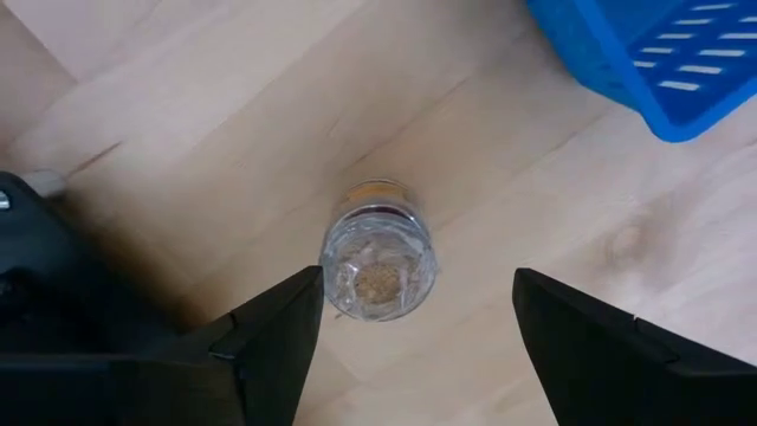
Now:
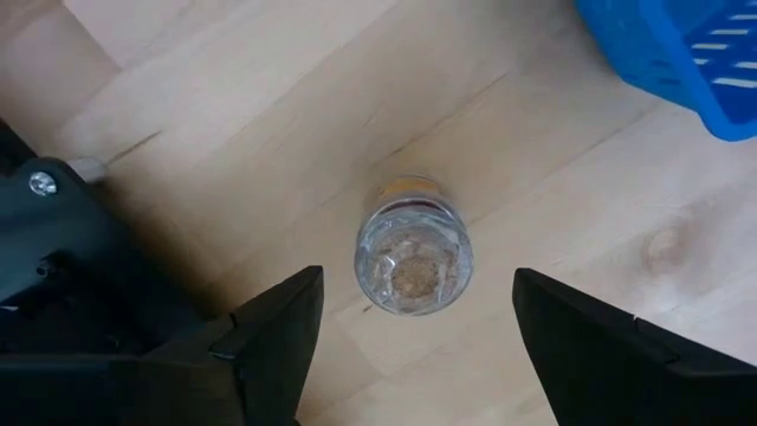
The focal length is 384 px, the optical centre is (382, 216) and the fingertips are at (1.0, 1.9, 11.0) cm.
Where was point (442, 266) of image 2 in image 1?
[403, 272]
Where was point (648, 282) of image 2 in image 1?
[614, 278]
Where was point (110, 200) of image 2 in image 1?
[70, 214]
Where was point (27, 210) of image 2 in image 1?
out of view
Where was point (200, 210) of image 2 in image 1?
[167, 220]
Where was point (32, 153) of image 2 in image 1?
out of view
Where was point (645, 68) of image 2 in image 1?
[596, 72]
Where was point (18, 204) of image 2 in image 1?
out of view
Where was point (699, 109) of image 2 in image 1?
[643, 112]
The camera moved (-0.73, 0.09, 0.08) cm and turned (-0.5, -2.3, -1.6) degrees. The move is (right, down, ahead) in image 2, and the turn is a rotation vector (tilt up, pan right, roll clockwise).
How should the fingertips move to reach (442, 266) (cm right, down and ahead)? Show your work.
Same point in image 1: (403, 272)
Lens distortion: small
Without the rotation = (403, 272) rotated by (0.5, 2.3, 1.6) degrees = (417, 270)
Shift in x = 417 - 442 = -25 px
Pixels from centre = 417 - 382 = 35 px
Depth = (focal length * move right - pixels from centre * move ahead) / shift = (384 * (-0.73) - 35 * 0.08) / (-25) = (-280.32 - 2.8) / (-25) = -283.12 / (-25) = 11.3 cm
Right of the camera = (x - centre x) * depth / focal length = (442 - 382) * 11.3 / 384 = 1.8 cm
Down from the camera = (y - centre y) * depth / focal length = (266 - 216) * 11.3 / 384 = 1.5 cm
Offset = (right, down, depth) - fingertips = (1.8, 1.5, 11.3) - (1.0, 1.9, 11.0) = (0.8, -0.4, 0.3) cm
Between the fingers? yes
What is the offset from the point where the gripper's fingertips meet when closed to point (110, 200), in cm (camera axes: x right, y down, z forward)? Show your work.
Same point in image 1: (70, 214)
Lens distortion: small, but there's too little parallax to triangulate reliably
Depth: about 17.6 cm
Right of the camera = (x - centre x) * depth / focal length = (110 - 382) * 17.6 / 384 = -12.5 cm
Down from the camera = (y - centre y) * depth / focal length = (200 - 216) * 17.6 / 384 = -0.7 cm
Offset = (right, down, depth) - fingertips = (-12.5, -0.7, 17.6) - (1.0, 1.9, 11.0) = (-13.5, -2.6, 6.6) cm
Between the fingers? no
